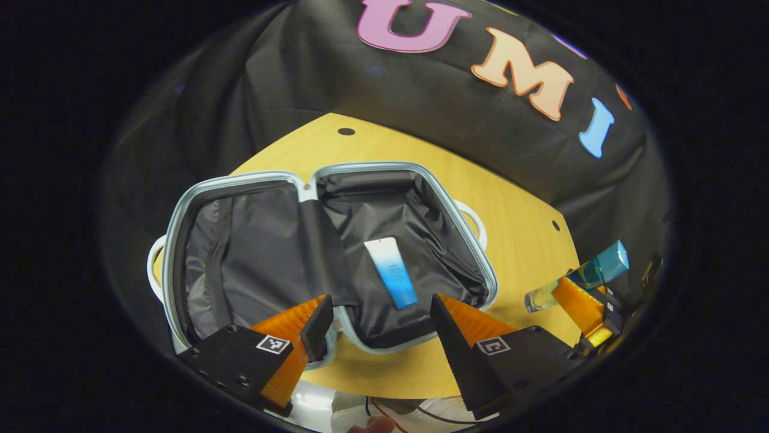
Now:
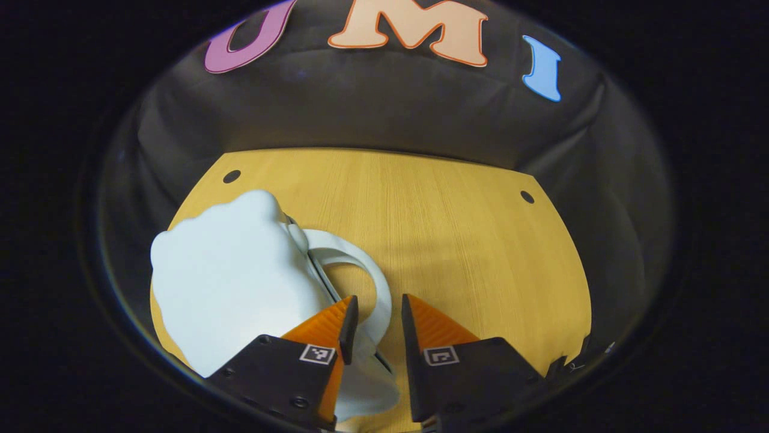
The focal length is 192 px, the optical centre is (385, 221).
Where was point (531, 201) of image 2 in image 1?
[558, 229]
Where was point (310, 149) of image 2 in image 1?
[414, 138]
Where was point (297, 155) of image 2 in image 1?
[405, 139]
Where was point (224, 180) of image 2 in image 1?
[340, 132]
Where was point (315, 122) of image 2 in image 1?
[431, 121]
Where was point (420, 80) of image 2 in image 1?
[514, 120]
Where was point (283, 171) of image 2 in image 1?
[396, 146]
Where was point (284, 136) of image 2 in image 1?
[399, 121]
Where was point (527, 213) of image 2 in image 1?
[554, 237]
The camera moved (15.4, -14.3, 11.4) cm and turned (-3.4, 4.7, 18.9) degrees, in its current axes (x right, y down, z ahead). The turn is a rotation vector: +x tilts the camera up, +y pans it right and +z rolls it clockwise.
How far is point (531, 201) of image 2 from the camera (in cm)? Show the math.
In image 1: (558, 229)
Lens distortion: too large to triangulate
Depth by eye: about 47.6 cm
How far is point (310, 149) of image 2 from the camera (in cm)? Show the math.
In image 1: (414, 138)
Lens distortion: too large to triangulate
Depth by eye: about 49.3 cm
